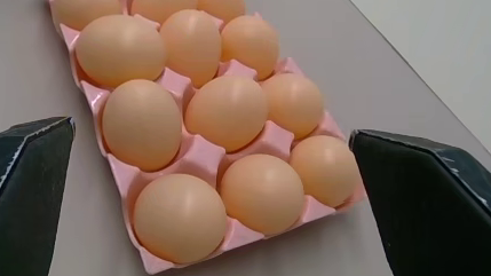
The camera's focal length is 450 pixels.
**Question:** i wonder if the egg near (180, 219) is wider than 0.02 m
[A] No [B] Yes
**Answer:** [B] Yes

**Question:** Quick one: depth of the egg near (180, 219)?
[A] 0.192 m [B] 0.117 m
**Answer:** [A] 0.192 m

